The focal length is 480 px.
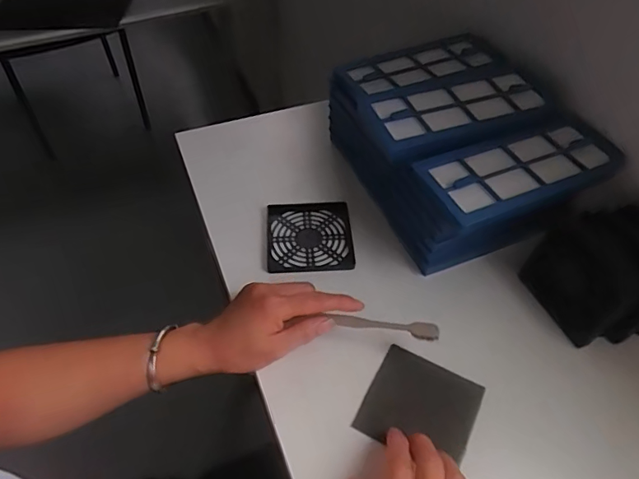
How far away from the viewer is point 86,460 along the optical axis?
1.940 ft

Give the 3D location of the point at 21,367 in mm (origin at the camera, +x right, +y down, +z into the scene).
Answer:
(-252, 109, 404)

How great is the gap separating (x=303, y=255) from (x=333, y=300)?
0.372 feet

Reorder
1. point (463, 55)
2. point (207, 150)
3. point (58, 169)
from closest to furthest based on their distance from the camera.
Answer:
point (463, 55)
point (207, 150)
point (58, 169)

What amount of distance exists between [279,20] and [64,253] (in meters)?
1.011

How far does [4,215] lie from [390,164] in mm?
1435

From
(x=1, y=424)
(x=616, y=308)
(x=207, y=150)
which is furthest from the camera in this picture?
(x=207, y=150)

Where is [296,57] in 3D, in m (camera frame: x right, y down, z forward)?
(-0.077, -0.624, 1.643)

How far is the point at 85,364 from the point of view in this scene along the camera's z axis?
16.47 inches

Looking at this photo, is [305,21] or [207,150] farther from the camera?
[305,21]

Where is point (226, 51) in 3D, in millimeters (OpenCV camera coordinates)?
(-308, -621, 1580)

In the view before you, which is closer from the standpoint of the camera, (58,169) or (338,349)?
(338,349)

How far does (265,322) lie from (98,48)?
1921 mm

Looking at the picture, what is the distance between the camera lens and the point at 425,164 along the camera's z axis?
0.481 metres

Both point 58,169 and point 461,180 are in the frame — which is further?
point 58,169

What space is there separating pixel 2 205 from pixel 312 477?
1.480 meters

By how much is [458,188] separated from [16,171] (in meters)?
1.468

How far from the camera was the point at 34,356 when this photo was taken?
413 millimetres

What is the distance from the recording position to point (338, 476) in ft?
1.287

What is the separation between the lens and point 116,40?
184.9cm

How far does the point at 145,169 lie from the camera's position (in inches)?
59.62

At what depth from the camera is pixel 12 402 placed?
396 millimetres

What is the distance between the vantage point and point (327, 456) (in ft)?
1.327
